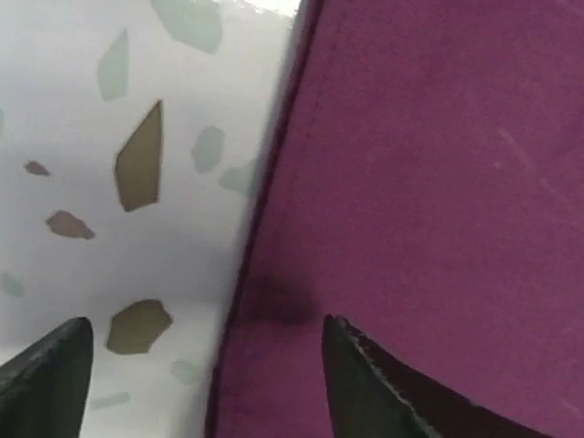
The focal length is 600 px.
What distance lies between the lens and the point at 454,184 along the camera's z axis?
160mm

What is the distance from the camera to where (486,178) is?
0.531 feet

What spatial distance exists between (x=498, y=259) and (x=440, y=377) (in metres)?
0.04

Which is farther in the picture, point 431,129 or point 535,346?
point 535,346

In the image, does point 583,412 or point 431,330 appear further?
point 583,412

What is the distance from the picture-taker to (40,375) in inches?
4.13

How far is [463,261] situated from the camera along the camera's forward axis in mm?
169

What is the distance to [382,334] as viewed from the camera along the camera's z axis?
17.2 cm

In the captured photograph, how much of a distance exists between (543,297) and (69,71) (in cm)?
14.5

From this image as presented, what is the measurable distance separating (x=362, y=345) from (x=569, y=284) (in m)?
0.09

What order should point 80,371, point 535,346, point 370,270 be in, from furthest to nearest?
point 535,346, point 370,270, point 80,371

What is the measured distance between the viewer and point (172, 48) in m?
0.13

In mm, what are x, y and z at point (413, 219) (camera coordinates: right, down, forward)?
(32, 0, 160)

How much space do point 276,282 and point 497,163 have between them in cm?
6.6

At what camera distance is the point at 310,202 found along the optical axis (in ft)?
0.49

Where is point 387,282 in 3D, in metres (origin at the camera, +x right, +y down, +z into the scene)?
(0.026, 0.017, 0.165)

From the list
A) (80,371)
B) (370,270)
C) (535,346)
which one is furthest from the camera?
(535,346)

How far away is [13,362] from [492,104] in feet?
0.41

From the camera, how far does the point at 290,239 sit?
15.3 cm

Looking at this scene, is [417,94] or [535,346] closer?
[417,94]

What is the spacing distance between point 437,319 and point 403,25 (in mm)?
82

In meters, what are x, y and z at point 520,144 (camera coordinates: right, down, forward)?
(0.059, -0.019, 0.161)

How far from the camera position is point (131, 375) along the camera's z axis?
15.7 cm
